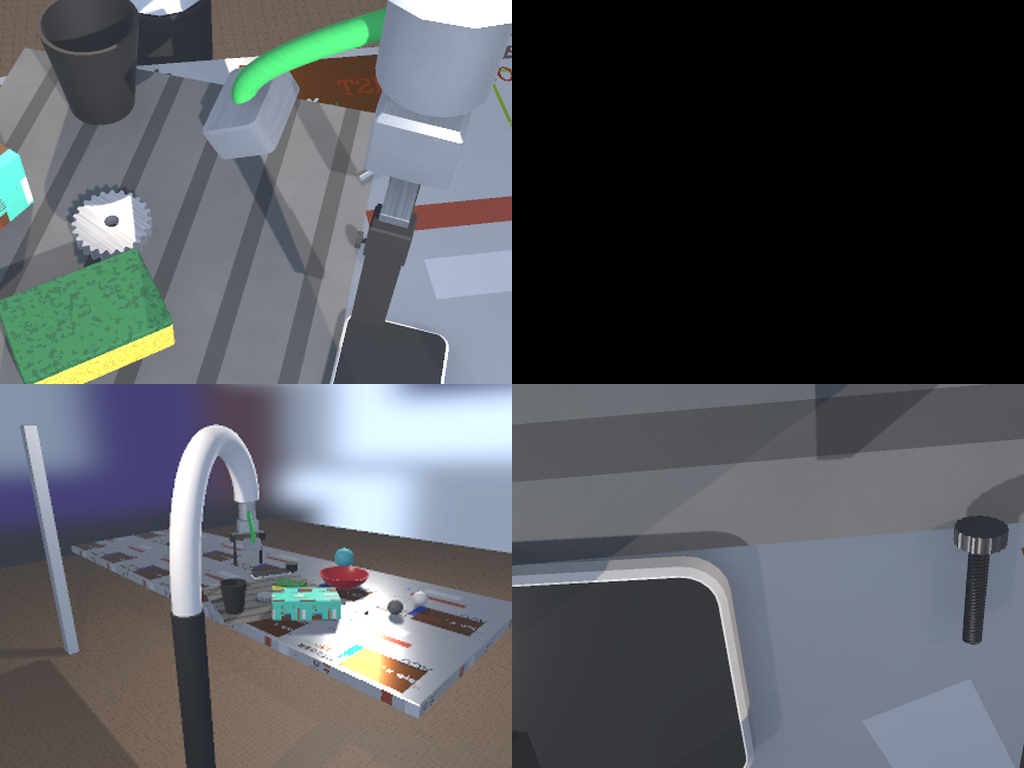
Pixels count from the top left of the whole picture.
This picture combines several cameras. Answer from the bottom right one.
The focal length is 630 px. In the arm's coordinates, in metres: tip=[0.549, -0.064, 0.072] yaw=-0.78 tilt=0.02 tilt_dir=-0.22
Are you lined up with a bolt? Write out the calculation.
Bolt: at (979, 546)
Where the gripper would land: (796, 601)
Gap right in the image ~ 0.041 m
Gap up in the image ~ 0.021 m
Image right, in the arm's axes = (cos(yaw), sin(yaw)) = (cos(-0.78), sin(-0.78)) = (0.711, -0.703)
Image up, in the arm's axes = (-sin(yaw), cos(yaw)) = (0.703, 0.711)
Move = gap right * image right + gap up * image up = 0.041 * (0.711, -0.703) + 0.021 * (0.703, 0.711) = (0.044, -0.014) m
Target = tip + move = (0.549, -0.064) + (0.044, -0.014) = (0.593, -0.078) m
Length of the move = sqrt(0.044**2 + (-0.014)**2) = 0.046 m
Lined up (within 0.02 m)? 0.046 >= 0.02, so no
